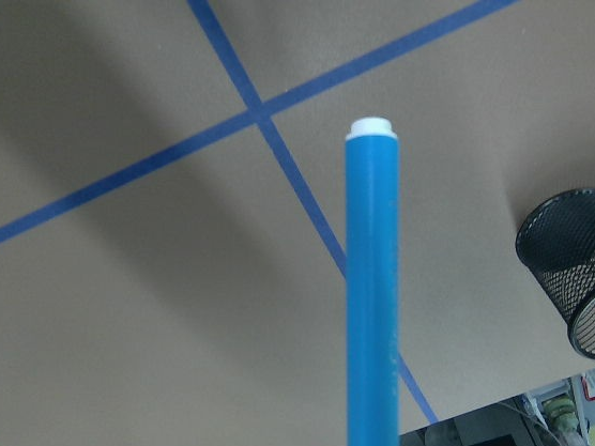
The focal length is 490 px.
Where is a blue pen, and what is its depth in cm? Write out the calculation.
Location: (372, 157)
Edges: (347, 315), (396, 315)
Size in the image = 396 − 347 = 49 px
Actual size ≈ 1.2 cm
Distance from the camera = focal length × actual size ÷ size in the image = 490 × 1.2 ÷ 49 = 12.0 cm
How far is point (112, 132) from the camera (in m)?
0.306
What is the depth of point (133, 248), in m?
0.362
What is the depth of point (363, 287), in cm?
11.6
